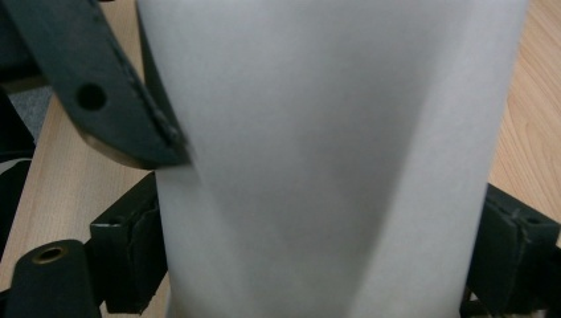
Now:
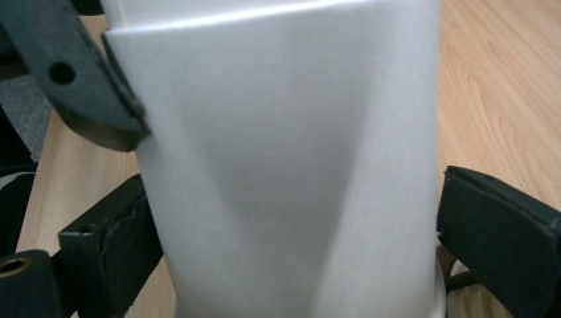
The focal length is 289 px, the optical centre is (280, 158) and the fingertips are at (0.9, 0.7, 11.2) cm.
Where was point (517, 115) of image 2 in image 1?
[546, 124]
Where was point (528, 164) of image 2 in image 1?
[556, 178]
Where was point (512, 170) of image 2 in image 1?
[539, 182]
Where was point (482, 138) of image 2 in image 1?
[507, 147]
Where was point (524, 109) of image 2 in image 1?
[554, 117]
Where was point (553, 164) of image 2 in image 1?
out of view
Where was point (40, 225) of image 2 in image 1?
[32, 221]
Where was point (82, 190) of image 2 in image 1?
[79, 184]
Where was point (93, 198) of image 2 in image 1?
[90, 193]
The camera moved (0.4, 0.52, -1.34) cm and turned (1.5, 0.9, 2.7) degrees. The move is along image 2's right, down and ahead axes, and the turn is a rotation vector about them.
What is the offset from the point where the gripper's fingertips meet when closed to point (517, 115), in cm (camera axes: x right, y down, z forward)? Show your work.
Same point in image 1: (546, 124)
Lens distortion: small
Corrected for the turn = (546, 124) rotated by (-1.5, -0.9, -2.7) degrees = (535, 120)
Disparity in x = 535 - 517 = 18 px
Pixels from centre = 535 - 280 = 255 px
Depth = (focal length × move right - pixels from centre × move ahead) / disparity = (289 × 0.4 - 255 × (-1.34)) / 18 = (115.6 - (-341.7)) / 18 = 457.3 / 18 = 25.4 cm
Right of the camera ≈ 21.2 cm
Down from the camera ≈ -3.8 cm
From the fingertips = (right, down, depth) - fingertips = (21.2, -3.8, 25.4) - (0.9, 0.7, 11.2) = (20.3, -4.5, 14.2) cm
Between the fingers? no
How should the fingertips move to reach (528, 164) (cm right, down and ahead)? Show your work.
Same point in image 1: (556, 178)
Lens distortion: small
Corrected for the turn = (556, 178) rotated by (-1.5, -0.9, -2.7) degrees = (549, 173)
Disparity in x = 549 - 528 = 21 px
Pixels from centre = 549 - 280 = 269 px
Depth = (focal length × move right - pixels from centre × move ahead) / disparity = (289 × 0.4 - 269 × (-1.34)) / 21 = (115.6 - (-360.46)) / 21 = 476.06 / 21 = 22.7 cm
Right of the camera ≈ 19.8 cm
Down from the camera ≈ 0.5 cm
From the fingertips = (right, down, depth) - fingertips = (19.8, 0.5, 22.7) - (0.9, 0.7, 11.2) = (18.9, -0.2, 11.5) cm
Between the fingers? no
